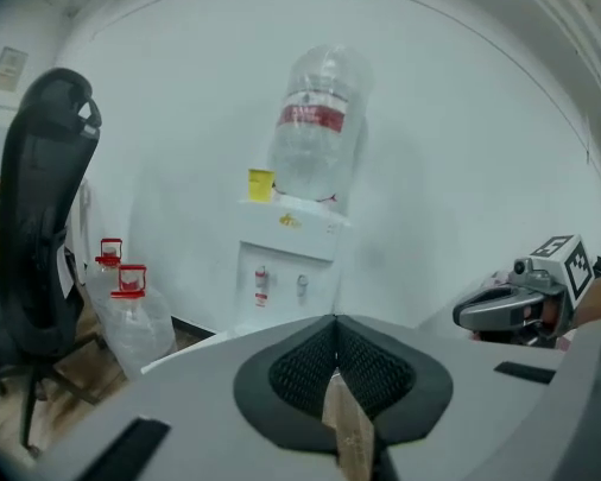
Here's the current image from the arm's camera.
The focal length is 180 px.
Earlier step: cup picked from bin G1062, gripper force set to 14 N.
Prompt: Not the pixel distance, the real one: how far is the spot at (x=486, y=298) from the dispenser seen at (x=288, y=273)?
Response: They're about 437 mm apart.

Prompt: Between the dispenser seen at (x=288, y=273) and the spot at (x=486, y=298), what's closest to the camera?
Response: That would be the spot at (x=486, y=298).

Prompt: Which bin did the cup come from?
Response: Bin G1062

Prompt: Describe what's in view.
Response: A black and grey gripper is in front of a white wall with a water dispenser, with a chair and spare bottles on the left and another hand-held device on the right.

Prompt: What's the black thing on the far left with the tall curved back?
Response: It's an office chair.

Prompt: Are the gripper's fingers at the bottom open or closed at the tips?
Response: Closed, tips together

